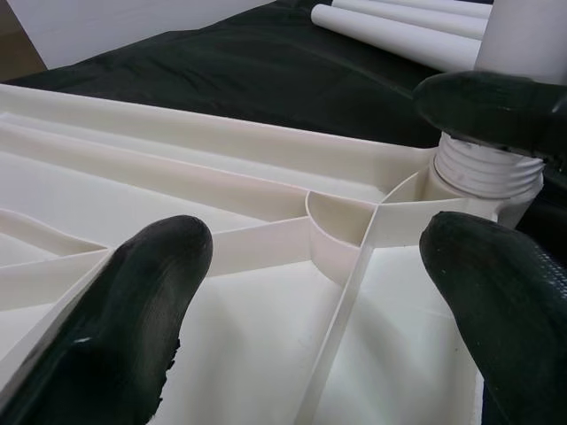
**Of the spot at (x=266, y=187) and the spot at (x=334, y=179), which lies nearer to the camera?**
The spot at (x=266, y=187)

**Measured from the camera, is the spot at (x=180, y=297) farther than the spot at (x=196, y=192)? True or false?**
False

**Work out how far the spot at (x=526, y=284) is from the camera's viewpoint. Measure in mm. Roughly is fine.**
66 mm

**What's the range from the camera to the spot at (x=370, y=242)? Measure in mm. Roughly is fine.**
177 mm

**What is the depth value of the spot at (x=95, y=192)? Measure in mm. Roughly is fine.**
243 mm

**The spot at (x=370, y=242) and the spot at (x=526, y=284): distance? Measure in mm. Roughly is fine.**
112 mm

